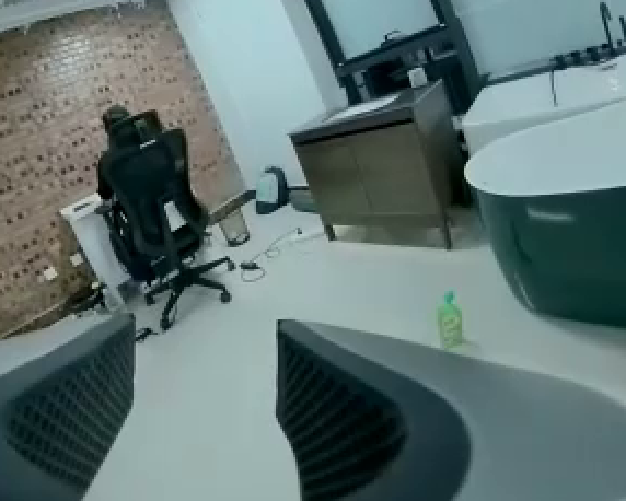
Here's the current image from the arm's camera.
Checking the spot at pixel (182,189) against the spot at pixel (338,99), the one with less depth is the spot at pixel (182,189).
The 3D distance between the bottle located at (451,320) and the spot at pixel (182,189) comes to 137 cm.
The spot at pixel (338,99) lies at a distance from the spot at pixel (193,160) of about 147 cm.
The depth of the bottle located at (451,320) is 113 cm.
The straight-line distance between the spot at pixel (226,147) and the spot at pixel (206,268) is 159 cm.
